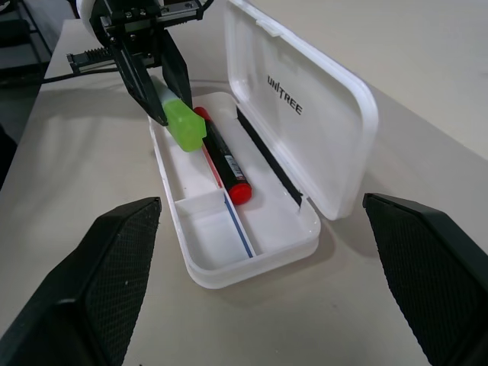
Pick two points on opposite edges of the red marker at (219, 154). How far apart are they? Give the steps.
Actual size ~ 1.8 cm
Endpoints: (209, 161), (229, 150)
Size in the image = sqrt((229 - 209)**2 + (161 - 150)**2) = 23 px
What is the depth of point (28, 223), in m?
0.214
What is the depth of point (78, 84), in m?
0.372
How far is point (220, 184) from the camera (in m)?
0.215
